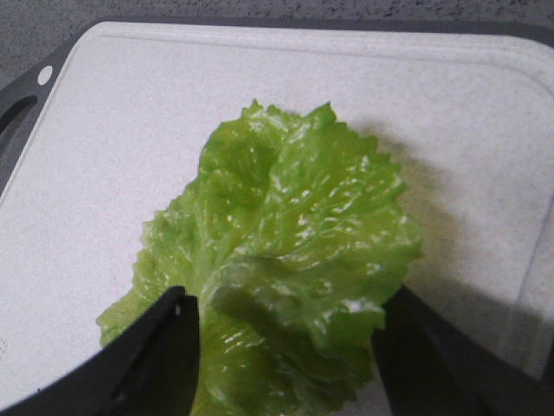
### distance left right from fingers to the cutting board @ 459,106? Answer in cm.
Close to 5.6 centimetres right.

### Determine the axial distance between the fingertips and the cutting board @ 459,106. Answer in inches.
Close to 1.7 inches.

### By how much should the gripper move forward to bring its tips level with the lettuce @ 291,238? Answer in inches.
0.6 inches or so.

